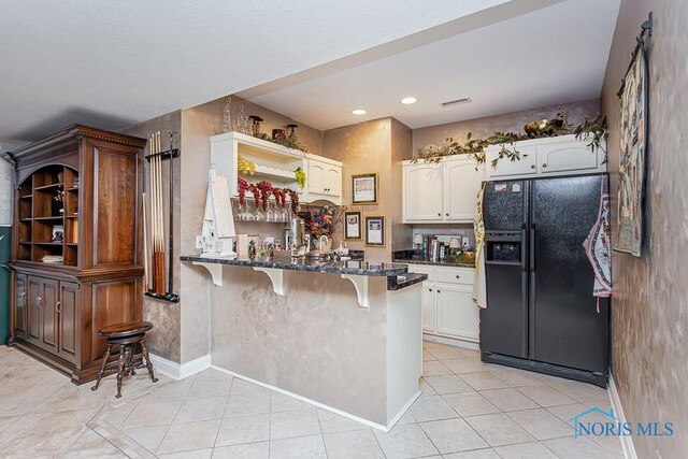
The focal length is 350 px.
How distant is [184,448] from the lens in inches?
81.8

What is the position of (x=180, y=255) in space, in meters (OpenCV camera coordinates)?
(-1.47, 0.23, 3.09)

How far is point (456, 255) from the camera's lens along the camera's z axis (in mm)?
4184

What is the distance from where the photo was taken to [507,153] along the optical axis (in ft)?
11.4

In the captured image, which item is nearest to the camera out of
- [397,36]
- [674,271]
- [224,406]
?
[674,271]

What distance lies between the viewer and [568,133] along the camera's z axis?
10.8 ft

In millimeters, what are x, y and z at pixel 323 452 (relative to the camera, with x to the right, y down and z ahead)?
(-124, 1315, 2039)

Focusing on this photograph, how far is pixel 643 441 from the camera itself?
164 centimetres

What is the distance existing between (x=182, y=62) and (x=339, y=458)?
2628 mm

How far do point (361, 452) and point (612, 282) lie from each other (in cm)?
229

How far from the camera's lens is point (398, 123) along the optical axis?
4.34 meters

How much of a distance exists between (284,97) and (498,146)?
226 centimetres

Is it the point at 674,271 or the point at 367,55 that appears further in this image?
the point at 367,55

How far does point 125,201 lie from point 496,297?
3691mm

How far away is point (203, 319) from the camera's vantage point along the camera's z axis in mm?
3268

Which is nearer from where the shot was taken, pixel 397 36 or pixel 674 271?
pixel 674 271

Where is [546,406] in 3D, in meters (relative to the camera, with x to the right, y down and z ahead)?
(1.50, 1.31, 2.55)

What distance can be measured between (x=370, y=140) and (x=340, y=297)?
2.50 metres

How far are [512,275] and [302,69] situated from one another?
2565mm

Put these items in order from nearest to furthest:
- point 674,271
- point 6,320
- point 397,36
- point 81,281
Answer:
point 674,271
point 397,36
point 81,281
point 6,320

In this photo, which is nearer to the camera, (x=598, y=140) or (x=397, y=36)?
(x=397, y=36)

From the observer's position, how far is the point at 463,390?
2818 millimetres

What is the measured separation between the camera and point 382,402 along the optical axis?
7.43 feet
